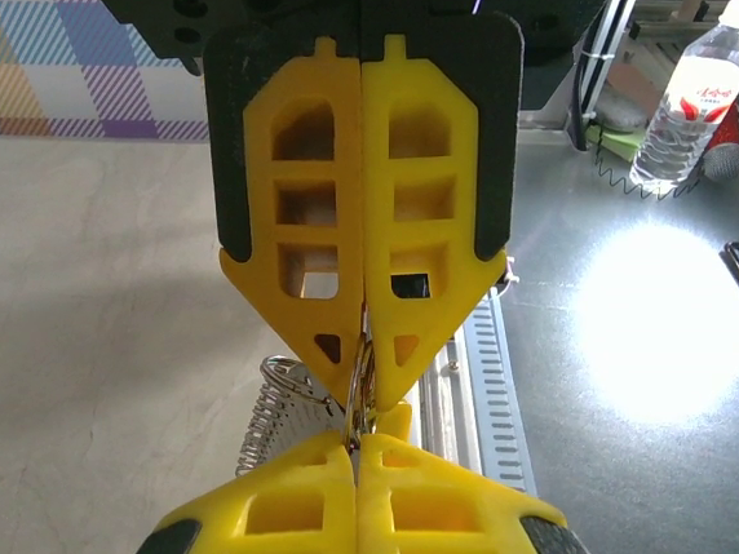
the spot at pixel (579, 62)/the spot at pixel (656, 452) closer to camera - the spot at pixel (656, 452)
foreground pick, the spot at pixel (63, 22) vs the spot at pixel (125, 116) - the spot at pixel (63, 22)
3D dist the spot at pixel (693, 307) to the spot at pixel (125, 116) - 823 millimeters
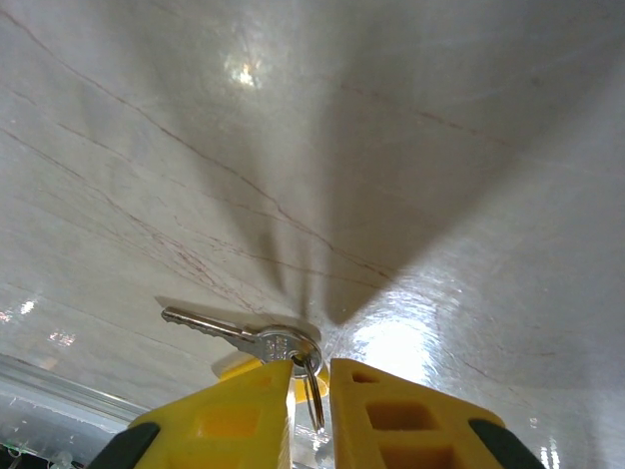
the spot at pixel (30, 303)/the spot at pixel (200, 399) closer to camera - the spot at pixel (200, 399)
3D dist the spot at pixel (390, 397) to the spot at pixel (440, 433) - 13 millimeters
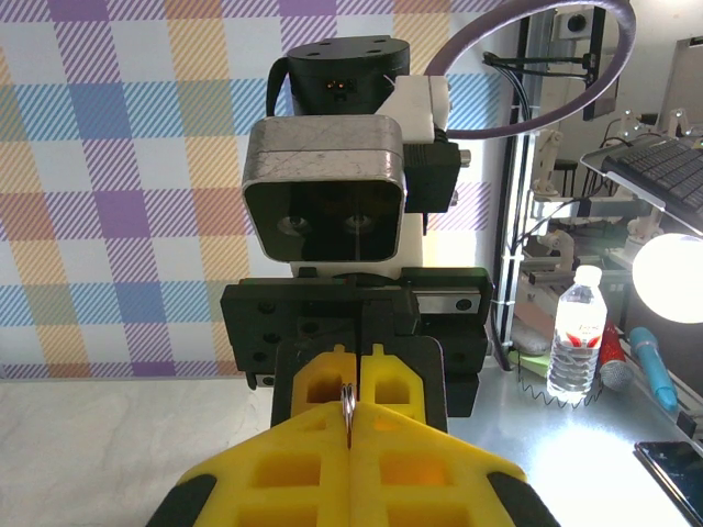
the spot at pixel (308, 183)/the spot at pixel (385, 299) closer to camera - the spot at pixel (308, 183)
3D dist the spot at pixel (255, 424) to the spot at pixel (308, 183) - 649 millimeters
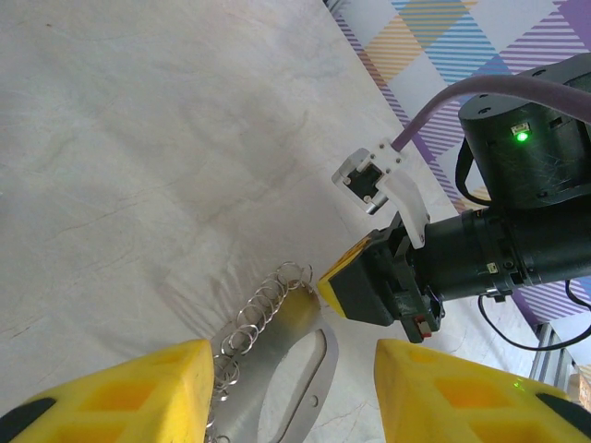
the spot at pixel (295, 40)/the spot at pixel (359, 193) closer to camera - the spot at pixel (359, 193)
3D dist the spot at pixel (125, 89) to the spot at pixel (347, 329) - 287 millimeters
